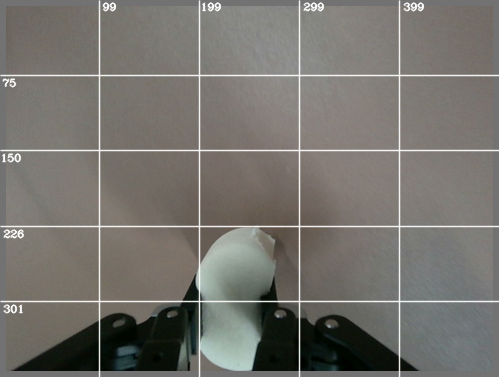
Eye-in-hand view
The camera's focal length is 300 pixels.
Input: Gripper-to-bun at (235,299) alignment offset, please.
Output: right by 0.3 centimetres / up by 1.7 centimetres
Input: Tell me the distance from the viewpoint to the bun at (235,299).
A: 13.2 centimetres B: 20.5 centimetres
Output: A
